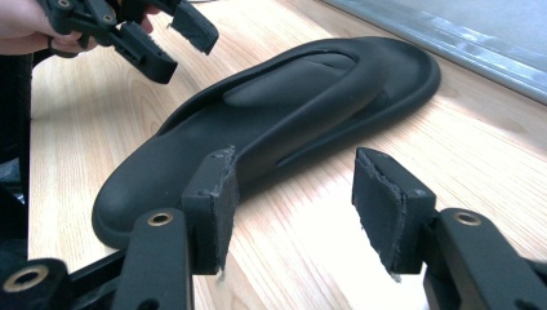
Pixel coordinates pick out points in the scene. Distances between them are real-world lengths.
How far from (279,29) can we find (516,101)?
242 millimetres

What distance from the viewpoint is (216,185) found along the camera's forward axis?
7.7 cm

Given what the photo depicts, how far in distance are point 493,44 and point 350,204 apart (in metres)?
0.197

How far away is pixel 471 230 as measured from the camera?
0.064 metres

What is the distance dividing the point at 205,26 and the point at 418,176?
0.198 m

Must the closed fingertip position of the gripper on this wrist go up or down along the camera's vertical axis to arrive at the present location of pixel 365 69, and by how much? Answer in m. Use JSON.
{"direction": "up", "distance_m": 0.061}

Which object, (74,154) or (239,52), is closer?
(74,154)

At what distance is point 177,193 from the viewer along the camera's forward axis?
193mm

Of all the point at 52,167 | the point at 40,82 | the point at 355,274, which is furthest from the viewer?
the point at 40,82

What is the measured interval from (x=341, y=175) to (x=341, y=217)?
1.29 inches

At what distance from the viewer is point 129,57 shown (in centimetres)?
18.6

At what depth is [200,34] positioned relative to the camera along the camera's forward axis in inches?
9.13

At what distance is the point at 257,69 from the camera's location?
0.203 m

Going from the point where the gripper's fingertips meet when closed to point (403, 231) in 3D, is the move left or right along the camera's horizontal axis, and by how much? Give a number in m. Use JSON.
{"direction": "right", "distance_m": 0.025}

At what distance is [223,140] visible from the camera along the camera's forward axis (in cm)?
20.9

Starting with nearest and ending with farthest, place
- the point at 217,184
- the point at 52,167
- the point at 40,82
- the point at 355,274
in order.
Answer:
the point at 217,184 → the point at 355,274 → the point at 52,167 → the point at 40,82

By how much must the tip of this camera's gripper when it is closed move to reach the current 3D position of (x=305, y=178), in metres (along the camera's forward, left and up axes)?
(0.094, -0.015, -0.011)

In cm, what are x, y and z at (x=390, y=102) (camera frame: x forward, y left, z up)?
(20.5, -8.6, 3.8)

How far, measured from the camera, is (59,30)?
0.559ft

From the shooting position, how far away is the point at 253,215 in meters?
0.197

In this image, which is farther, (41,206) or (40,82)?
(40,82)

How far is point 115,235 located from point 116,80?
228 mm

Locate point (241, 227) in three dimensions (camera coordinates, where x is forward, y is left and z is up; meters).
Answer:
(0.193, 0.021, -0.050)

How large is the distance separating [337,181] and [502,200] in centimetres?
9.9

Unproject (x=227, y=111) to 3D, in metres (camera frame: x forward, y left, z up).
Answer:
(0.221, 0.035, 0.034)

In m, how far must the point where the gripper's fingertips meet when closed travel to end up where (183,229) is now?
0.056
